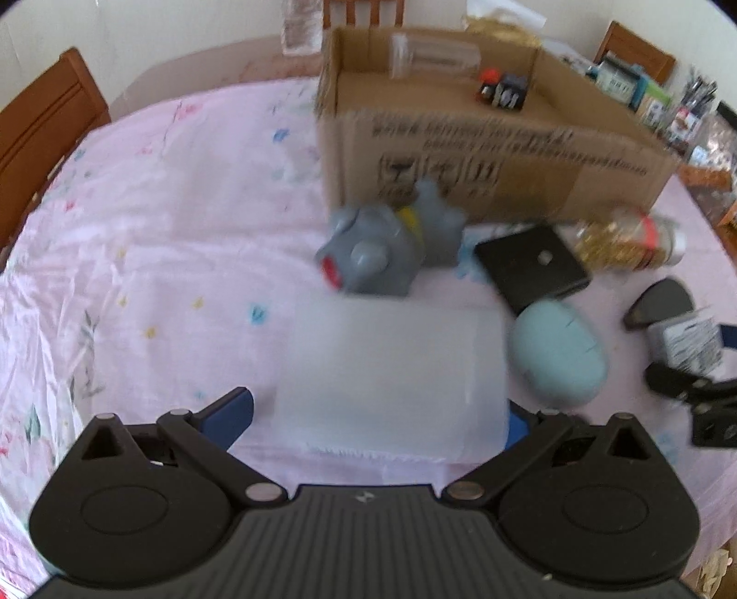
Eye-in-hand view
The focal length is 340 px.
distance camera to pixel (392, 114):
139 mm
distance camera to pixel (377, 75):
311 mm
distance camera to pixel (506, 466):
67 mm
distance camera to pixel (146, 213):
211 mm
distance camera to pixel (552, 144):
152 mm
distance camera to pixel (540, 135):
148 mm
